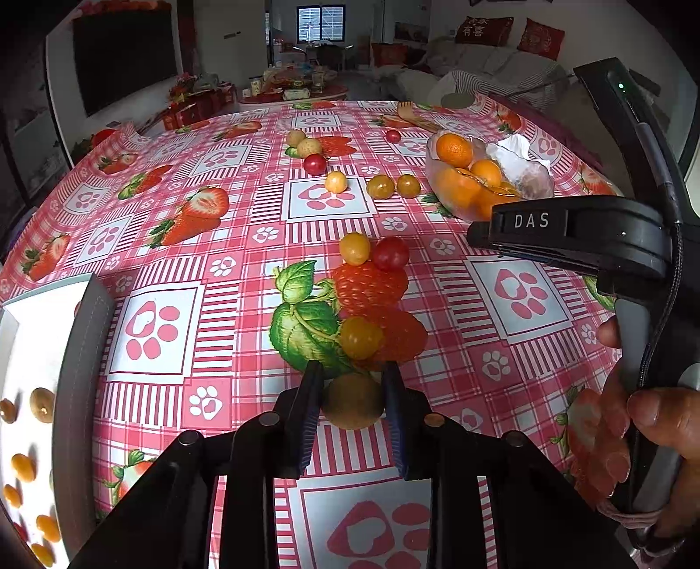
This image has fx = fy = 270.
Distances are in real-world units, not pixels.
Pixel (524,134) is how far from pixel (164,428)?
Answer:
58.8 cm
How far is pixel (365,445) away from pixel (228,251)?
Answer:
15.6 cm
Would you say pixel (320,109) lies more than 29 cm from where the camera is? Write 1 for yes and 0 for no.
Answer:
1
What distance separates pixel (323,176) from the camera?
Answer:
24.5 cm
